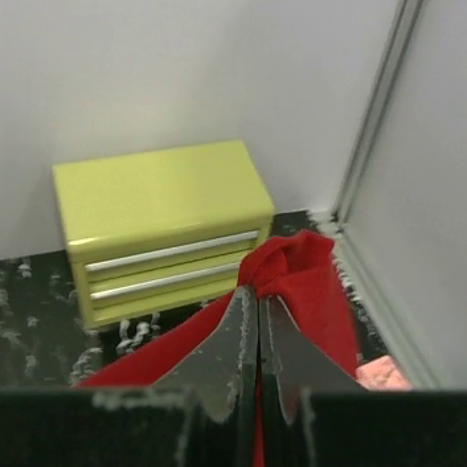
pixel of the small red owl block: Not visible
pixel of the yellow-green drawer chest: <166, 226>
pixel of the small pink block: <384, 372>
